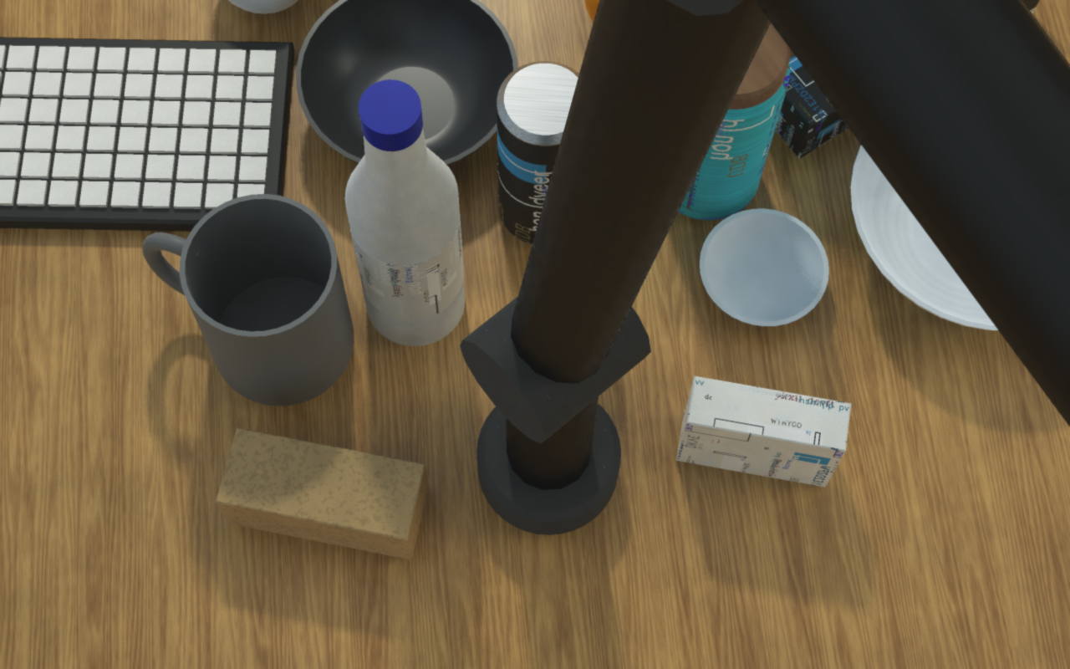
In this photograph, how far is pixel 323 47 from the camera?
1.050m

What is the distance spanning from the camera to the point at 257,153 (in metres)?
1.036

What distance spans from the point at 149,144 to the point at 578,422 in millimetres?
364

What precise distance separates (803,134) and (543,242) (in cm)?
43.0

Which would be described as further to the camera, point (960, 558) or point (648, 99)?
point (960, 558)

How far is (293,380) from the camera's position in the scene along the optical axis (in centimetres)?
95.6

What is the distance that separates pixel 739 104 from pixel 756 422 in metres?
0.173

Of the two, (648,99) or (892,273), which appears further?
(892,273)

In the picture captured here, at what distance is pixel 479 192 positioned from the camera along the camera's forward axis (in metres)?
1.045

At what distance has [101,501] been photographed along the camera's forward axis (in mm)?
966

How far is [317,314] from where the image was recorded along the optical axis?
90.2cm

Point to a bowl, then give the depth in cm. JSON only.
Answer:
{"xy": [415, 53], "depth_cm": 107.7}

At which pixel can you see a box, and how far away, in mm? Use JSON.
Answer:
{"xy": [323, 493], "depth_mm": 924}

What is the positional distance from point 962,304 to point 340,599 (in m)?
0.407

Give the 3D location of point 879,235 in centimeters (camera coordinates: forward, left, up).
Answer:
(101.7, -20.9, 6.0)

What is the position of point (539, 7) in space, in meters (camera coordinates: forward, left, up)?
(1.097, -0.003, 0.213)

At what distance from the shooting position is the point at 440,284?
0.937 m

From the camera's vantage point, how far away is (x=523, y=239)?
102.5 cm

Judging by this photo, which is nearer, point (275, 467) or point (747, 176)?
point (275, 467)
